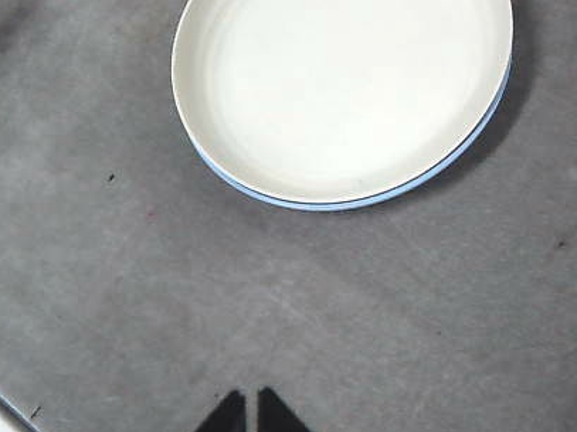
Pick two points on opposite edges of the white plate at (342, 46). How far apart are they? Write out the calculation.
Real span ≈ 19.8 cm
Edges: (172, 64), (508, 64)
Span in pixels = 508 - 172 = 336 px
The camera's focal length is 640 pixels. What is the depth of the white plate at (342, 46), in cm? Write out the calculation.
Distance = focal length * real span / span in pixels = 640 * 19.8 / 336 = 37.7 cm
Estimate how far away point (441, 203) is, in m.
0.363
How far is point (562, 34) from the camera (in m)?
0.378
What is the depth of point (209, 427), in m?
0.105
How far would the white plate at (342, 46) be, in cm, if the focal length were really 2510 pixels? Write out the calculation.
Distance = focal length * real span / span in pixels = 2510 * 19.8 / 336 = 147.9 cm
